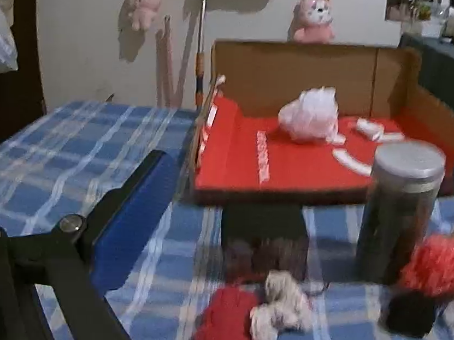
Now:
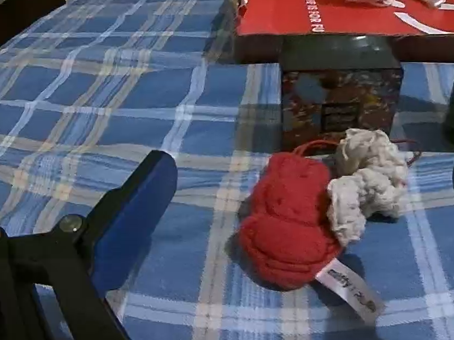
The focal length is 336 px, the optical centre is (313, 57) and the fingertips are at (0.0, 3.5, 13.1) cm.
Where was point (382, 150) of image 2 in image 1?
[289, 290]
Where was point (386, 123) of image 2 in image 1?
[301, 265]
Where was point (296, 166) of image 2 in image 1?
[233, 297]
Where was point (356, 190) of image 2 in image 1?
[269, 315]
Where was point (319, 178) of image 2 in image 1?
[248, 305]
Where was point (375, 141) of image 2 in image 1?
[285, 283]
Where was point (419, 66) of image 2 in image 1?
[341, 211]
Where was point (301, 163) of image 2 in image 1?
[236, 295]
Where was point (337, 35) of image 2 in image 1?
[263, 203]
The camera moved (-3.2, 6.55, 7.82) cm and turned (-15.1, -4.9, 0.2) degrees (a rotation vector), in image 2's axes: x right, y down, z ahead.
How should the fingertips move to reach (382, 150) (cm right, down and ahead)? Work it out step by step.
Same point in image 1: (289, 290)
Lens distortion: too large to triangulate
Depth by eye ≈ 15.6 cm
Right of the camera ≈ 3.4 cm
Down from the camera ≈ 4.5 cm
Offset = (right, down, depth) - fingertips = (3.4, 4.5, 15.6) - (0.0, 3.5, 13.1) = (3.4, 1.0, 2.5) cm
Would closing now pinch that exact spot? no
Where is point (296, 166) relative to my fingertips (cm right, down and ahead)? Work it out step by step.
Same point in image 1: (233, 297)
Lens distortion: too large to triangulate
Depth by eye ≈ 16.5 cm
Right of the camera ≈ -0.9 cm
Down from the camera ≈ 5.6 cm
Offset = (right, down, depth) - fingertips = (-0.9, 5.6, 16.5) - (0.0, 3.5, 13.1) = (-0.9, 2.1, 3.4) cm
Would closing now pinch that exact spot? no
